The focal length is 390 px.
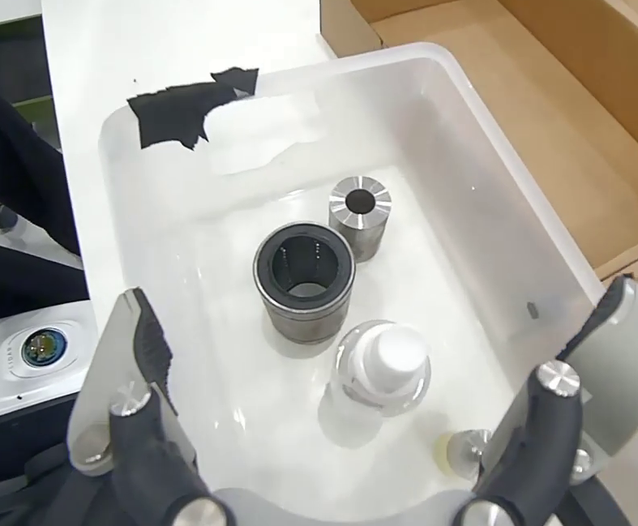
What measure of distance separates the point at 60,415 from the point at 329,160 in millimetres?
466

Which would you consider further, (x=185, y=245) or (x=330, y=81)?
(x=185, y=245)

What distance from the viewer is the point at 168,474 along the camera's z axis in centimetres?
7.2

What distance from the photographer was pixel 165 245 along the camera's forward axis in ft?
0.849

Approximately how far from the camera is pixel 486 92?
0.336 meters

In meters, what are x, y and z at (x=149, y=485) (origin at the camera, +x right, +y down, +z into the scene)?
(-0.030, 0.039, 0.070)

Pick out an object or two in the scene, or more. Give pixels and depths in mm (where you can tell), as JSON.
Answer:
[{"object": "black-lined sleeve", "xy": [302, 288]}, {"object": "clear bin", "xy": [357, 64]}, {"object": "small stud", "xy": [465, 451], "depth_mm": 186}, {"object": "steel cylinder", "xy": [361, 217], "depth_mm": 233}]

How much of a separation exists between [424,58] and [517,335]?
6.88 inches

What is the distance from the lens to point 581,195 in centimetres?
29.1

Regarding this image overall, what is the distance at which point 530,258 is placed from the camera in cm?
19.2

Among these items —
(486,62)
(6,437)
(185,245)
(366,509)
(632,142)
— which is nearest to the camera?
(366,509)

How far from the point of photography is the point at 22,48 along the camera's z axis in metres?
1.081

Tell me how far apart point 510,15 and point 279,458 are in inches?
18.18

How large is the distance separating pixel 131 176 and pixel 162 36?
23.1 cm

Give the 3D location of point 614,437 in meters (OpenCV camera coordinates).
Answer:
(0.065, 0.039, 0.078)

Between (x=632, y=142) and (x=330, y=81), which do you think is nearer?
(x=330, y=81)

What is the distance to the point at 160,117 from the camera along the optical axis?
21.1cm

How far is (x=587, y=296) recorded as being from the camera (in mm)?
160
